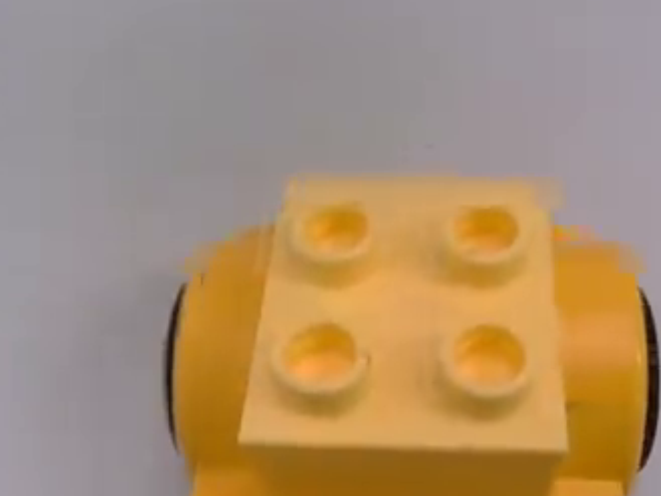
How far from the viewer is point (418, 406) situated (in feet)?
0.254

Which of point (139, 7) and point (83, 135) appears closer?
point (83, 135)

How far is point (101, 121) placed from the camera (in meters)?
0.171

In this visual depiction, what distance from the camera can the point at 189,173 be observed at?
159 millimetres

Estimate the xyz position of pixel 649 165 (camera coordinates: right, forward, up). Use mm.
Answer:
(62, 151, 16)

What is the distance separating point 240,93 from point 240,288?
8.6cm

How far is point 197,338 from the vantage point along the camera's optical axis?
0.308 feet

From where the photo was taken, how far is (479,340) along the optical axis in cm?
8.1

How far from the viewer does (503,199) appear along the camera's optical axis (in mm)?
93

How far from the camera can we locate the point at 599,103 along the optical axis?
163 mm

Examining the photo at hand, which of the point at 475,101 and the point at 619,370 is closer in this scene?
the point at 619,370

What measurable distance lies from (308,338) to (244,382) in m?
0.013

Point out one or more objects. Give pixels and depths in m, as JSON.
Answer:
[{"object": "pale yellow two-by-two block", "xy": [406, 340], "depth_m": 0.082}]

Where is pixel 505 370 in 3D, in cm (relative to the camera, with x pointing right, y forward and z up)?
(1.8, 8.0, -1.3)

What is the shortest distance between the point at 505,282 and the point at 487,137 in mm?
78

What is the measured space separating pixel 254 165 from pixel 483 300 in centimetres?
8.3

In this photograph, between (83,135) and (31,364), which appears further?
(83,135)

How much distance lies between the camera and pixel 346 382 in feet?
0.254
